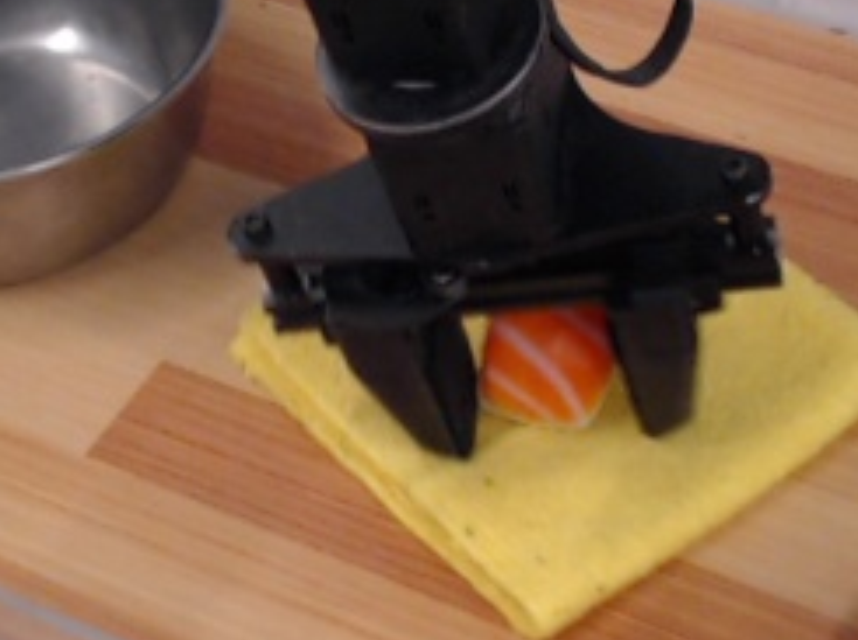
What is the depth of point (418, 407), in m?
0.43
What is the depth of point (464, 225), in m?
0.38
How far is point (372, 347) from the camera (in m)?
0.41
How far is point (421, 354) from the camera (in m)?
0.42
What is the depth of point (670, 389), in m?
0.42
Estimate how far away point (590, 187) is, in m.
0.39
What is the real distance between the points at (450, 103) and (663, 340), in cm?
7.9
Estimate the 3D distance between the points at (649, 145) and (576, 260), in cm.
2.7
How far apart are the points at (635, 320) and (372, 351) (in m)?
0.05
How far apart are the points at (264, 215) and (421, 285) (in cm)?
3.3
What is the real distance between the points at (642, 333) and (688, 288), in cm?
1.5
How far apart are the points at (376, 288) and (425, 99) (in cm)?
6.5
